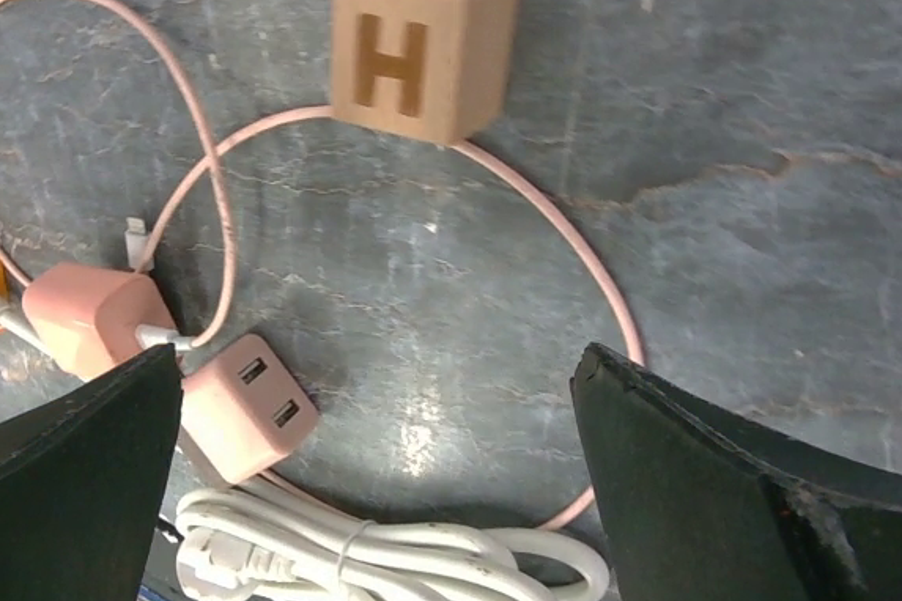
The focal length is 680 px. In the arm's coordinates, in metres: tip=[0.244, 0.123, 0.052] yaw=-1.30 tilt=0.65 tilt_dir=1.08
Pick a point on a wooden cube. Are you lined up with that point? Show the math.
Wooden cube: at (422, 22)
Spot straight below the gripper: (459, 276)
Gap right in the image ≈ 0.002 m
Gap up in the image ≈ 0.068 m
Image right, in the arm's axes = (cos(yaw), sin(yaw)) = (cos(-1.30), sin(-1.30)) = (0.267, -0.964)
Image up, in the arm's axes = (-sin(yaw), cos(yaw)) = (0.964, 0.267)
Move = gap right × image right + gap up × image up = 0.002 × (0.267, -0.964) + 0.068 × (0.964, 0.267) = (0.066, 0.016) m
Goal = tip + move = (0.244, 0.123) + (0.066, 0.016) = (0.310, 0.139) m
Distance to move = √(0.066² + 0.016²) = 0.068 m
Lined up (within 0.02 m)? 0.068 ≥ 0.02, so no
